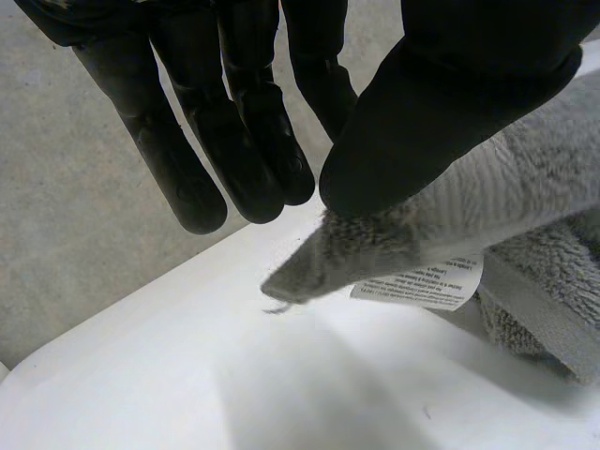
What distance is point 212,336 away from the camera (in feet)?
1.22

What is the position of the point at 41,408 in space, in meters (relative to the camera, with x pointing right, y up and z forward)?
(-0.281, -0.195, 0.396)

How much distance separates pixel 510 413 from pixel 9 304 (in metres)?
0.68

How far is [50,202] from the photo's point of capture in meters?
0.56

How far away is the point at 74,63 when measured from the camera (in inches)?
21.17

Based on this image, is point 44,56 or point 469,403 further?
point 44,56

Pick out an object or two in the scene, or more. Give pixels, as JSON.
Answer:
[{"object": "white label", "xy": [422, 282]}]

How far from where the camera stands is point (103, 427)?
308 millimetres

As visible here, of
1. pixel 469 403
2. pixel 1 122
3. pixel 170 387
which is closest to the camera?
pixel 469 403

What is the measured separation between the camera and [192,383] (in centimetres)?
31.0

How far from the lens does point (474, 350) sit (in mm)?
208

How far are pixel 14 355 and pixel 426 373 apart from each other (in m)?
0.65

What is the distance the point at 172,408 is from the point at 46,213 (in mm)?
429

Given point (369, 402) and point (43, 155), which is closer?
point (369, 402)

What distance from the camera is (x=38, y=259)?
568mm

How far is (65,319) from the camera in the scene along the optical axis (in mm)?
597

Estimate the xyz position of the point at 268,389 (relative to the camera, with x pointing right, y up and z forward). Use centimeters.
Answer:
(-2.3, -11.5, 26.0)

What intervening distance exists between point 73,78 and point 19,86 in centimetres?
7.1
